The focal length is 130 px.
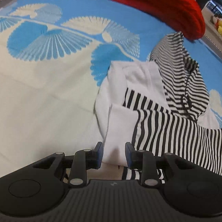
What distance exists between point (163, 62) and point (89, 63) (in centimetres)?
23.5

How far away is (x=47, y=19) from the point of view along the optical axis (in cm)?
31.6

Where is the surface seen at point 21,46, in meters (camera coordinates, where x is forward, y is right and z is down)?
(0.259, -0.250, -0.181)

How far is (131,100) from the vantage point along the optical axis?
0.287 m

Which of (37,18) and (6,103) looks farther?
(37,18)

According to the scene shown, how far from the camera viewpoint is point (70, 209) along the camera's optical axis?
0.129 feet

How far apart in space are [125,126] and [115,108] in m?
0.045

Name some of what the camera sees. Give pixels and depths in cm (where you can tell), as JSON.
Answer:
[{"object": "black-and-white striped hoodie", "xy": [174, 129]}, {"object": "red blanket", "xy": [172, 13], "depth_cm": 46.1}, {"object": "blue-and-cream bedspread", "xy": [32, 102], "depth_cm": 23.0}]

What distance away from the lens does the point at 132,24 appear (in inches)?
17.26

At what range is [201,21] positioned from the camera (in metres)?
0.414

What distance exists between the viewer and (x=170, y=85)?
0.343 meters

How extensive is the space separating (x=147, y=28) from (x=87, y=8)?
0.276 m

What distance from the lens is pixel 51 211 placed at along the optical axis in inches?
1.42

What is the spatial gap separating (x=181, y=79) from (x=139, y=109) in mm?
198

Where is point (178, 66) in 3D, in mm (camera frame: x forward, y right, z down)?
(377, 231, -155)

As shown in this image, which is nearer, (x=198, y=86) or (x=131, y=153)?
(x=131, y=153)

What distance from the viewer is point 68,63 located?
0.286 m

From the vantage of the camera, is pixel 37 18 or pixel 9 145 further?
pixel 37 18
